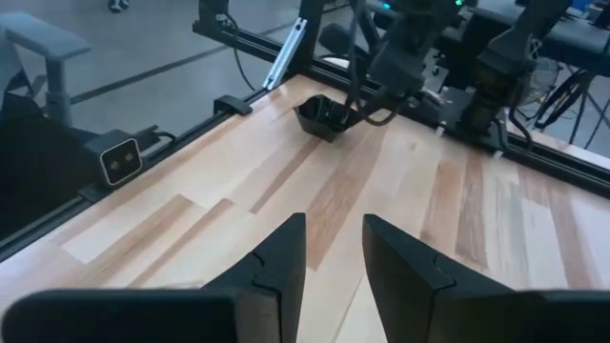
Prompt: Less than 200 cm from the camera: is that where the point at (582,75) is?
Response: yes

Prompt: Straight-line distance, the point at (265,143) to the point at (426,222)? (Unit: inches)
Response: 10 in

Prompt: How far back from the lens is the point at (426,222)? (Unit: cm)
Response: 40 cm

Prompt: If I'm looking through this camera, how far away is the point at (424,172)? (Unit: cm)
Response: 48 cm

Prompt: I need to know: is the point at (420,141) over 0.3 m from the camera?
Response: yes

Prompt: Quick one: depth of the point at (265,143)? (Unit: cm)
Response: 46 cm

